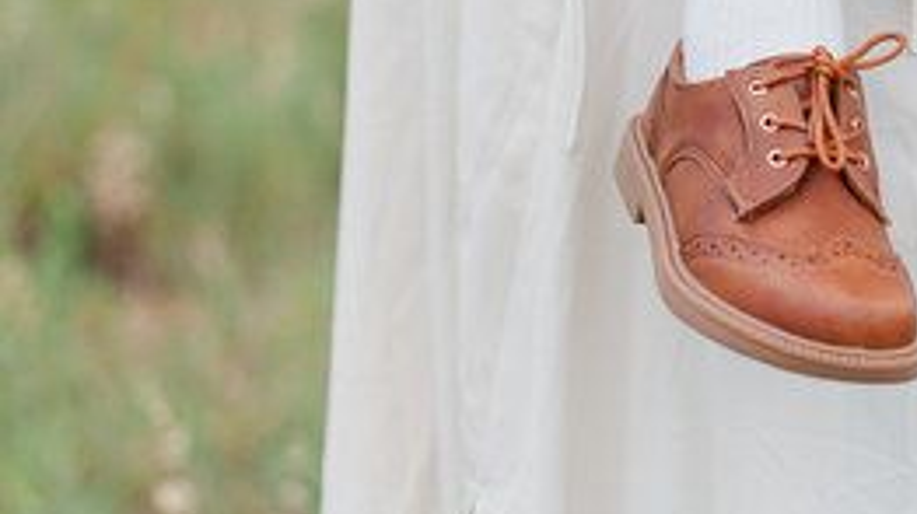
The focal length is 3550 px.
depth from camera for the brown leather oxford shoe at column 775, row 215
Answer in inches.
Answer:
46 inches.
